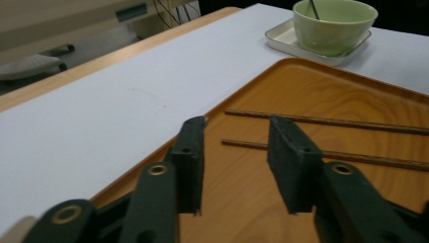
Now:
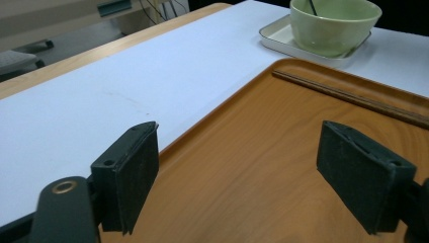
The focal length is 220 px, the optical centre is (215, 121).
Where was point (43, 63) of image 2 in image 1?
[65, 65]
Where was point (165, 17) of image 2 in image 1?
[179, 21]
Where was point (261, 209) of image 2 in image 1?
[259, 181]
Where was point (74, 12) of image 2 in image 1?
[94, 18]
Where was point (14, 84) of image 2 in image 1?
[51, 82]
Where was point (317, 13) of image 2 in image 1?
[318, 16]
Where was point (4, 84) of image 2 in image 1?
[43, 82]
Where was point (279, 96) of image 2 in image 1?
[281, 91]
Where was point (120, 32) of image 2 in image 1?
[136, 36]
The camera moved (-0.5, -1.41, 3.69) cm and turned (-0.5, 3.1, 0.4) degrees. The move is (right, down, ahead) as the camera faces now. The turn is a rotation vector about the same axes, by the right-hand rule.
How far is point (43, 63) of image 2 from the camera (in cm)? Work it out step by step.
Same point in image 1: (65, 65)
Lens distortion: small
Corrected for the turn = (65, 65) rotated by (0.5, -3.1, -0.4) degrees = (46, 62)
Parallax in x = 46 - 43 = 3 px, too small to triangulate
Depth by eye ≈ 149.7 cm
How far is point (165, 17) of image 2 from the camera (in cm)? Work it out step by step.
Same point in image 1: (179, 21)
Lens distortion: small
Corrected for the turn = (179, 21) rotated by (0.5, -3.1, -0.4) degrees = (166, 18)
Parallax in x = 166 - 165 = 1 px, too small to triangulate
Depth by eye ≈ 163.7 cm
